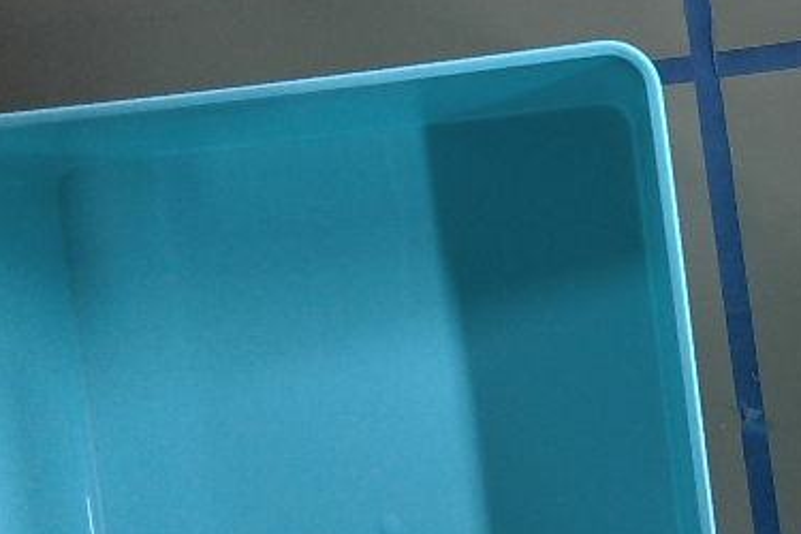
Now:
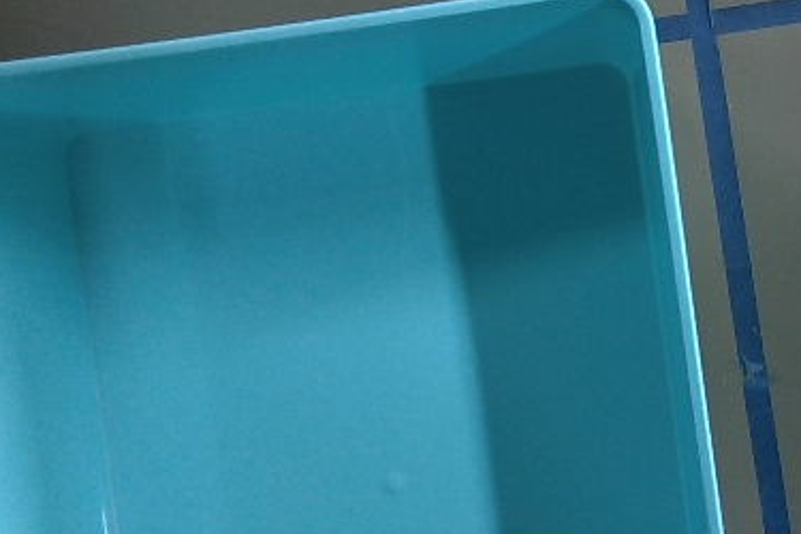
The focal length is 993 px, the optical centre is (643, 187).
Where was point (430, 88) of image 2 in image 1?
[430, 127]
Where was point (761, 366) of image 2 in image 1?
[759, 412]
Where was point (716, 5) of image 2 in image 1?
[720, 47]
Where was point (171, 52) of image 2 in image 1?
[170, 105]
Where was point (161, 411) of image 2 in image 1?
[153, 448]
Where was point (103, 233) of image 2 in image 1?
[97, 268]
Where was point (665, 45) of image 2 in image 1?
[668, 89]
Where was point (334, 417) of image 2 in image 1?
[328, 457]
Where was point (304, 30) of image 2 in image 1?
[305, 86]
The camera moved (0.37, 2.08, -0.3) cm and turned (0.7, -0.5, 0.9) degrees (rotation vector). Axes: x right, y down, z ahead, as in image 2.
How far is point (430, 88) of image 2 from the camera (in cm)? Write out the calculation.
Match in image 1: (430, 127)
Lens distortion: small
Corrected for the turn = (430, 127) rotated by (-0.7, 0.5, -0.9) degrees = (438, 143)
Disparity in y = 143 - 88 = 55 px
Pixels from centre = 143 - 187 = -44 px
Depth = (focal length × move down - pixels from centre × move ahead) / disparity = (993 × 2.08 - (-44) × (-0.3)) / 55 = (2065.44 - 13.2) / 55 = 2052.24 / 55 = 37.3 cm
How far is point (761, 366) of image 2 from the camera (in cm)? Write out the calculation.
Match in image 1: (759, 412)
Lens distortion: small
Corrected for the turn = (759, 412) rotated by (-0.7, 0.5, -0.9) degrees = (772, 423)
Disparity in y = 423 - 366 = 57 px
Pixels from centre = 423 - 187 = 236 px
Depth = (focal length × move down - pixels from centre × move ahead) / disparity = (993 × 2.08 - 236 × (-0.3)) / 57 = (2065.44 - (-70.8)) / 57 = 2136.24 / 57 = 37.5 cm
